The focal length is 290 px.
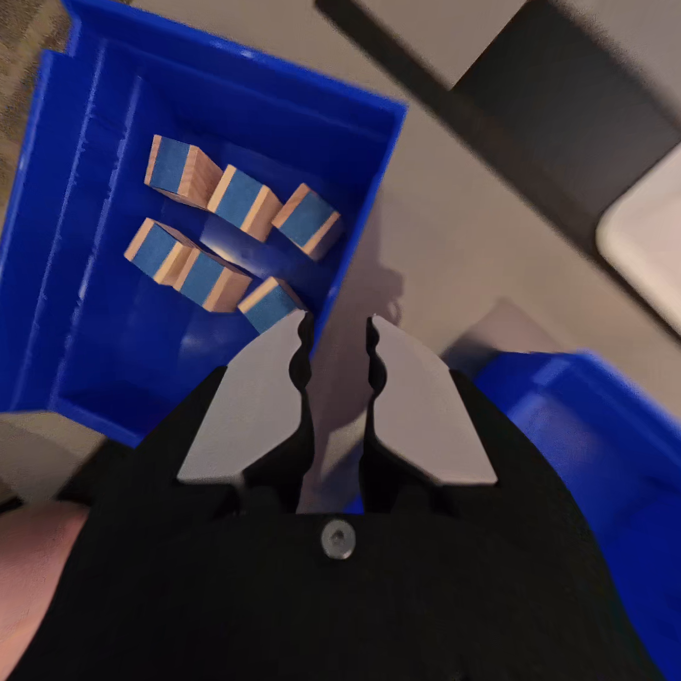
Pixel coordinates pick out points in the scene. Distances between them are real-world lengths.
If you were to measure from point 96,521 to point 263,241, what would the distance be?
242mm

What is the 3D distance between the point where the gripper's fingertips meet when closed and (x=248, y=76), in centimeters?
15.7

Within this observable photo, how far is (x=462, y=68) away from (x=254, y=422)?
0.32m

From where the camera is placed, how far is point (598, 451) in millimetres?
254

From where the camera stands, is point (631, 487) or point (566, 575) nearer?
point (566, 575)

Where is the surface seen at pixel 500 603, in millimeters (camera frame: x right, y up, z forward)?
(24, -39, 42)

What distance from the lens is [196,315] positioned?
27.8 centimetres

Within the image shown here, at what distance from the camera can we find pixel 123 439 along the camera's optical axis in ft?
0.81

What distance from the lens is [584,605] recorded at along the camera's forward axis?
4.5cm

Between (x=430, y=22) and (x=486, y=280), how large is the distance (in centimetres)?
21.3

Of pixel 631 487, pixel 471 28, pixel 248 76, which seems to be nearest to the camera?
pixel 248 76

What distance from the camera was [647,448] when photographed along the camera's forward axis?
19.8cm

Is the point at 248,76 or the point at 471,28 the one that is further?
the point at 471,28

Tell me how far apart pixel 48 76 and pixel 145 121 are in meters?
0.06

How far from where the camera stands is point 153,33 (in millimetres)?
165

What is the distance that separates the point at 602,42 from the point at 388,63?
163 millimetres

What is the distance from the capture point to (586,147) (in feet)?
0.76

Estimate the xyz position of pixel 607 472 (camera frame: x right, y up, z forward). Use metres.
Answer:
(0.238, -0.118, 0.255)

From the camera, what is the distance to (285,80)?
0.525 feet

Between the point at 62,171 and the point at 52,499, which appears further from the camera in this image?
the point at 52,499

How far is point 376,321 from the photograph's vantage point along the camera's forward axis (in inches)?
4.65

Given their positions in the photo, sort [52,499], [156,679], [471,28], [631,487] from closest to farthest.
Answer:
1. [156,679]
2. [471,28]
3. [631,487]
4. [52,499]

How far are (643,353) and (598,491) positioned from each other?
128mm

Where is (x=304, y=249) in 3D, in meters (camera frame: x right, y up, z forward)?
(-0.028, 0.071, 0.223)

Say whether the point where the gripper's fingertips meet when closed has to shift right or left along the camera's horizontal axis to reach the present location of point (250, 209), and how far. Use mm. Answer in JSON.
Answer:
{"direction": "left", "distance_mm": 71}

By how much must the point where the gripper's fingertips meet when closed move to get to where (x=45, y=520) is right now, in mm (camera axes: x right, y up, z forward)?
(-277, -180, 126)

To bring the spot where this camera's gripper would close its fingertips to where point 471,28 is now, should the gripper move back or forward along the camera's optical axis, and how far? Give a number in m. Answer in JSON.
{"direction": "forward", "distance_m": 0.087}
